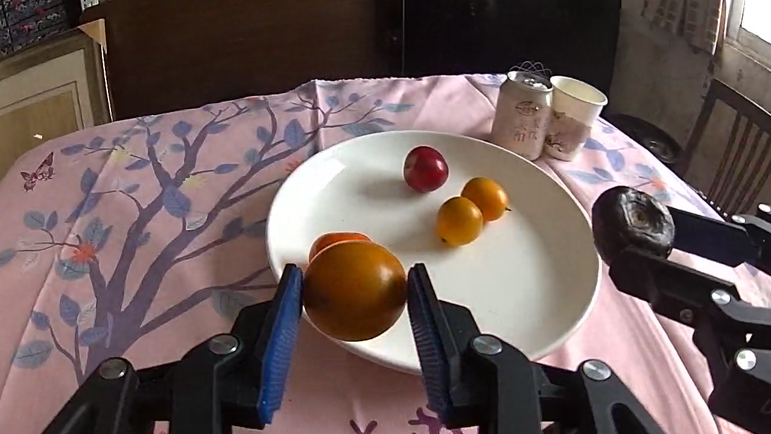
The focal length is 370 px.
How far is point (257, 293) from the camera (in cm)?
24.8
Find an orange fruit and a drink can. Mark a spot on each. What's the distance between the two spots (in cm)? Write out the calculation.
Orange fruit: at (353, 288), depth: about 11.0 cm
Drink can: at (521, 119), depth: about 36.0 cm
Gap in the image plane: about 20.3 cm
Depth gap = 36.0 - 11.0 = 25.0 cm
Distance = sqrt(gap in the image plane^2 + depth gap^2) = sqrt(20.3^2 + 25.0^2) = 32.2 cm
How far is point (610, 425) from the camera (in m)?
0.044
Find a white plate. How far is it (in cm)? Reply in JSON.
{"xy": [528, 280], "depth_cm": 25.2}
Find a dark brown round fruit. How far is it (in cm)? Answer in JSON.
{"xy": [625, 218], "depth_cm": 11.7}
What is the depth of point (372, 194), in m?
0.329
